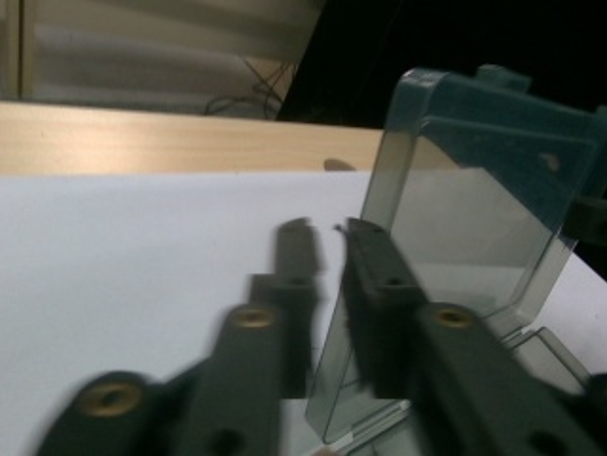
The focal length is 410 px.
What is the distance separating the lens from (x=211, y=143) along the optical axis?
359 mm

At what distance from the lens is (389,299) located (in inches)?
3.08

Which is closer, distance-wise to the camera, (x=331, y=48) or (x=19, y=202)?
(x=19, y=202)

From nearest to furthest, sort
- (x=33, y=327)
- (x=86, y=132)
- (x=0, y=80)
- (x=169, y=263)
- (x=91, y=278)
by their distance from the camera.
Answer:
(x=33, y=327) → (x=91, y=278) → (x=169, y=263) → (x=86, y=132) → (x=0, y=80)

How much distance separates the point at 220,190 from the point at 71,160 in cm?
10.2

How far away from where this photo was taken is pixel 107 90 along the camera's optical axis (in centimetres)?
149.7

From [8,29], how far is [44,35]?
1.342 ft

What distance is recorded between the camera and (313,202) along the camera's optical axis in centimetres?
32.8

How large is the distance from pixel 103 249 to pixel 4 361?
0.07 metres

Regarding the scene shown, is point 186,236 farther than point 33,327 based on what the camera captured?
Yes

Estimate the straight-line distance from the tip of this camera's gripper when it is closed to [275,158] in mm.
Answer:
290

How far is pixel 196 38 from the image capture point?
1433 millimetres

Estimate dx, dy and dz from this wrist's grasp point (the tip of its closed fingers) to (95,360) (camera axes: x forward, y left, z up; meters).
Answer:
(0.055, 0.092, -0.048)

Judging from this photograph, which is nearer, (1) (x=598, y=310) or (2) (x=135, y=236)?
(2) (x=135, y=236)

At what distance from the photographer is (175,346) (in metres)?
0.19

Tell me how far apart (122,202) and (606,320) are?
0.46 meters

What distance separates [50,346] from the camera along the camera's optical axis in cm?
16.4

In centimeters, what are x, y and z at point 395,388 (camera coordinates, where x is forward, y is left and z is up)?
(8.1, -1.8, -3.1)

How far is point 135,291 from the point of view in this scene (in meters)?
0.20

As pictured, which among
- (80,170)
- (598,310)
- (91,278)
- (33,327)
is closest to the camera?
(33,327)

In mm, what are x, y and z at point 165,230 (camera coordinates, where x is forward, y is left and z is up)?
(237, 80, -2)

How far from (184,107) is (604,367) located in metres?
1.65

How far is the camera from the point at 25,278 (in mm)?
179

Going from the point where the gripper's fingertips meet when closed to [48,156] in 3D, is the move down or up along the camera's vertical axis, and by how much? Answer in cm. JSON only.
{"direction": "up", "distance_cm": 5.4}

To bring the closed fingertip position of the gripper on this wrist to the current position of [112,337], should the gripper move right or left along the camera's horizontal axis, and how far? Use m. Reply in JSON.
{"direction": "left", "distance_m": 0.090}

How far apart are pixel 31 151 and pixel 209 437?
27.7 cm

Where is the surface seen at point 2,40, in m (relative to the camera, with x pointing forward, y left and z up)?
(1.136, 0.862, 0.536)
